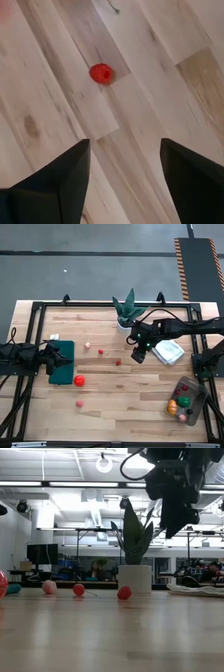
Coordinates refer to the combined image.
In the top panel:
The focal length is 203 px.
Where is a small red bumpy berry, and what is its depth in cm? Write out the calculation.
Position in the image: (100, 73)
Endpoints: (94, 81), (109, 66)
Size in the image = sqrt((109 - 94)^2 + (81 - 66)^2) = 21 px
Actual size: about 2.5 cm
Depth = focal length * actual size / size in the image = 203 * 2.5 / 21 = 24.2 cm
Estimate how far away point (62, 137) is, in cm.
26.1
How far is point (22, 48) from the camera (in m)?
0.275
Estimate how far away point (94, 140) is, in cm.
24.9
